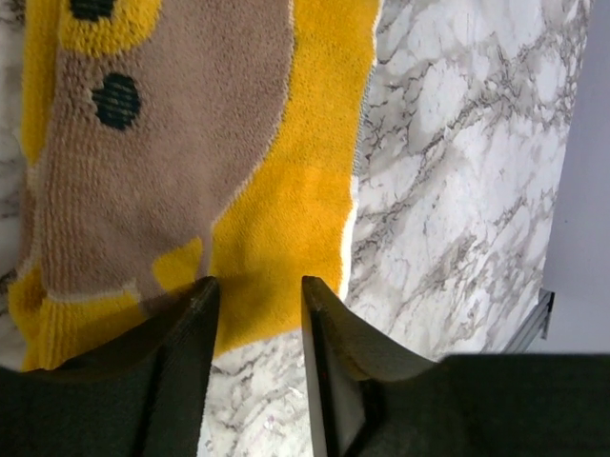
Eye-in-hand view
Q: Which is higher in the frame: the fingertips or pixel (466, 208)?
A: pixel (466, 208)
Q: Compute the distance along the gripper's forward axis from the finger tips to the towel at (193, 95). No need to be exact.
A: roughly 2 centimetres
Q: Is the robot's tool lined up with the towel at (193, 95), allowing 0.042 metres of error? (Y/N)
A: N
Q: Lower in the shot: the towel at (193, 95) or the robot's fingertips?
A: the robot's fingertips
